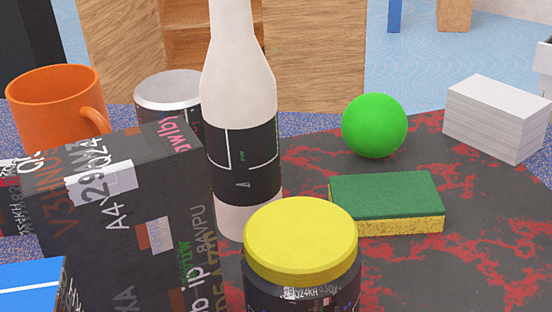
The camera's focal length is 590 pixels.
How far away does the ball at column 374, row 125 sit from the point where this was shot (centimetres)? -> 56.3
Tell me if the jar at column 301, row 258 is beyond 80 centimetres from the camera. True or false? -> False
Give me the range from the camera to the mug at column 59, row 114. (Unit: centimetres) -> 54.7
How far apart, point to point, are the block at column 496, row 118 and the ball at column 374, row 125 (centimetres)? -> 12.2
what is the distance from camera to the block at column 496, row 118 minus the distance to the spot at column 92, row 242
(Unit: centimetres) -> 26.4
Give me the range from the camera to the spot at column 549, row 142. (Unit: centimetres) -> 61.6
